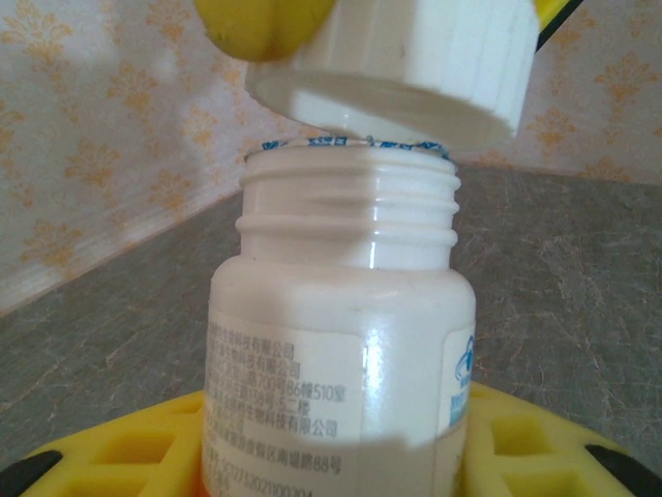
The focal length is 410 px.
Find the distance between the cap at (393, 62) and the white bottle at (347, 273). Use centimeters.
2.6 centimeters

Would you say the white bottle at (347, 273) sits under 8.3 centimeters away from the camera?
yes

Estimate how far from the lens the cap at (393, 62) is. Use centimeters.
4.5 centimeters

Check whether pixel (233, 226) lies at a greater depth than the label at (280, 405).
yes

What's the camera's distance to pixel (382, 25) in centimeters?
4.5 centimeters

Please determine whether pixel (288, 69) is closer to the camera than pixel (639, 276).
yes

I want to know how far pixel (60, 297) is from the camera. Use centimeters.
39.3 centimeters

